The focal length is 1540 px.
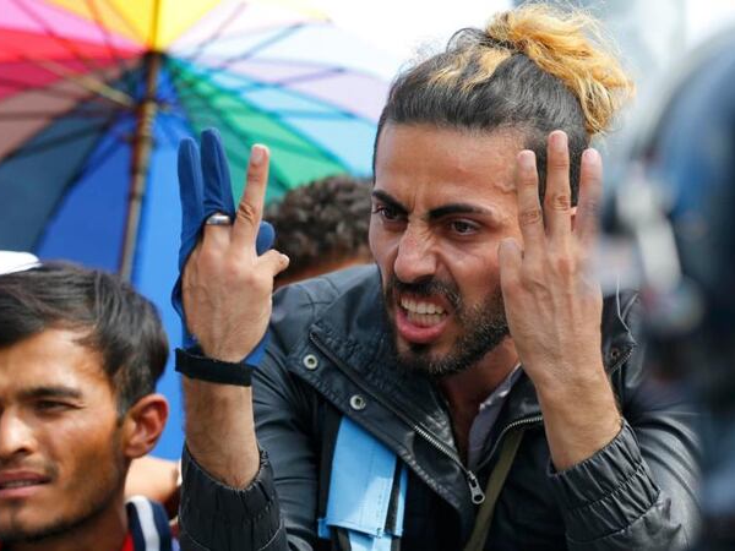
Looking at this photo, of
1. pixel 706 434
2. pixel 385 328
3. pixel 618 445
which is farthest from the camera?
pixel 385 328

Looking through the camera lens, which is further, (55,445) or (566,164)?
(55,445)

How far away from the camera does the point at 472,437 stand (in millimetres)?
2944

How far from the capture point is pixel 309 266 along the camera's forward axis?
4.54 meters

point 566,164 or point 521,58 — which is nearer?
point 566,164

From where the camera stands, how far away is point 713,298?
834 mm

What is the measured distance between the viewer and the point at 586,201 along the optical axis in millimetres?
2605

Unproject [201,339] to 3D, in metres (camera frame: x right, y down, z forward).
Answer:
(-0.27, 0.10, 2.49)

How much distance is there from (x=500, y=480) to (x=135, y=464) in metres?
1.35

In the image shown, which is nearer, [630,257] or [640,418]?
[630,257]

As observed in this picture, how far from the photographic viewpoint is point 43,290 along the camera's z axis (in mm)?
3644

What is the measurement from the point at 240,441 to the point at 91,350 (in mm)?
1129

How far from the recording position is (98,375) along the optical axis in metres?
3.54

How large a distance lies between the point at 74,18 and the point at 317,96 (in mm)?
874

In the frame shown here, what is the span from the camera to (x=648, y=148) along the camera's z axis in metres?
0.89

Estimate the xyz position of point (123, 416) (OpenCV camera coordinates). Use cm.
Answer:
(-56, 32, 352)

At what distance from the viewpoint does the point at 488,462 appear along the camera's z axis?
2852 mm

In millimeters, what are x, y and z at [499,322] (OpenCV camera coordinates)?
(246, 88, 2886)

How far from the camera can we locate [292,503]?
9.27 ft

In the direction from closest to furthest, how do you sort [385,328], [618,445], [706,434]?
[706,434], [618,445], [385,328]

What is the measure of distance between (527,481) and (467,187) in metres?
0.56

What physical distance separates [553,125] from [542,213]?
0.48 m

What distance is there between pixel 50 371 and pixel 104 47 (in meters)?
1.61
